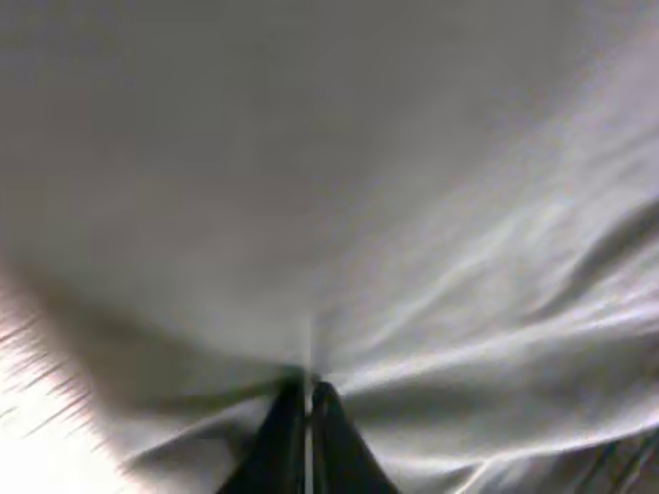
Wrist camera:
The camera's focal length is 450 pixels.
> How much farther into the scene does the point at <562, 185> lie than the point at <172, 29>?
5.7 cm.
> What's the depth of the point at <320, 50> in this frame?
7.9 cm.
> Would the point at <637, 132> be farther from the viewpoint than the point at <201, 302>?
Yes.
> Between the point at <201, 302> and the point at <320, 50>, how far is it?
5.4 cm.
